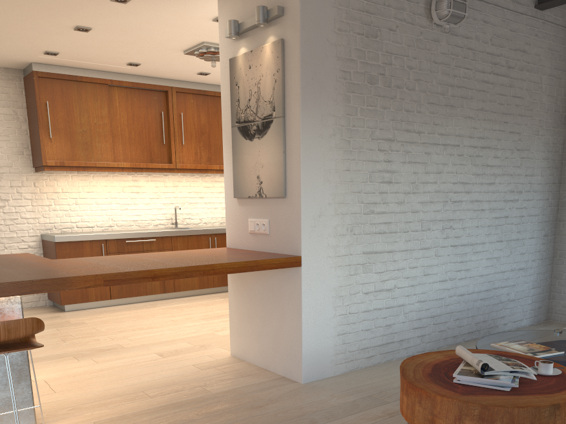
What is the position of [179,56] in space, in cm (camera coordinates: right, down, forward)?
(-112, -163, 654)

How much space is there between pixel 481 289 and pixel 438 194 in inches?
42.9

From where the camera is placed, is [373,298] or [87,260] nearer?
[87,260]

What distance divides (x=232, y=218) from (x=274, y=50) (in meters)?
1.28

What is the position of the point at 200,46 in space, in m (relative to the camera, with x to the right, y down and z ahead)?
(-0.81, -1.60, 6.03)

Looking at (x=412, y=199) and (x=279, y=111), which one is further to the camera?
(x=412, y=199)

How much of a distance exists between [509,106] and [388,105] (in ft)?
4.99

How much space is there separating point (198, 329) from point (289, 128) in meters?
2.63

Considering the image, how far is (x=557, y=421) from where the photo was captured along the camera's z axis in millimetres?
2256

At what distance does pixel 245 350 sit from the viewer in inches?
176

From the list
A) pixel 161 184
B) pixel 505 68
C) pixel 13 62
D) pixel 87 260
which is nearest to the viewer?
pixel 87 260

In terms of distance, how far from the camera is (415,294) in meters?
4.57

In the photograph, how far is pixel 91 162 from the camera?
7.05 meters

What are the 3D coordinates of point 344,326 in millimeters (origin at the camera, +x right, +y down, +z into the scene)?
(454, 845, 4113)

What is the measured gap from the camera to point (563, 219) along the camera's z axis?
5.79 meters

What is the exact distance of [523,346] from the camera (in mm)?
3251

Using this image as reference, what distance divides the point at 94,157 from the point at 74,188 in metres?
0.57

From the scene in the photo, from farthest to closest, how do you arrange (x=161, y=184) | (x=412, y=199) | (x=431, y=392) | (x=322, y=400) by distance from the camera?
(x=161, y=184) > (x=412, y=199) > (x=322, y=400) > (x=431, y=392)

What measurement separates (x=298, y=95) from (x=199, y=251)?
136 centimetres

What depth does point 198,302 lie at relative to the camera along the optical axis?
7255 mm

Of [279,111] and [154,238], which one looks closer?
[279,111]

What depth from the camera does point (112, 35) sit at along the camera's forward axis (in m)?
5.71

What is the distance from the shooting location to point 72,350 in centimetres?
492
